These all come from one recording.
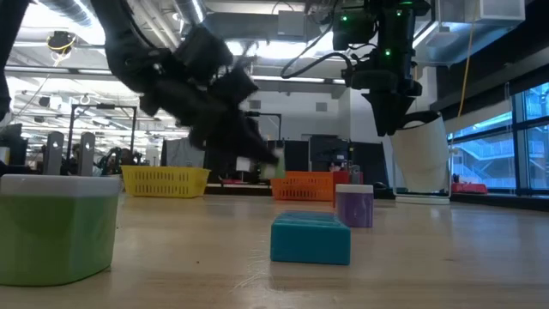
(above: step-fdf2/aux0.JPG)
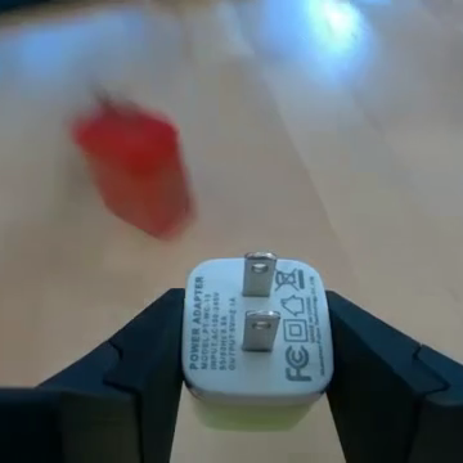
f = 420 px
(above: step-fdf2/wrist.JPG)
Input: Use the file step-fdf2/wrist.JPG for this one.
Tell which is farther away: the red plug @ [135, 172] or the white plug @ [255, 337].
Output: red plug
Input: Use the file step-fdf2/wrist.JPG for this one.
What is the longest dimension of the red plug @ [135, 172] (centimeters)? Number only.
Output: 7.2
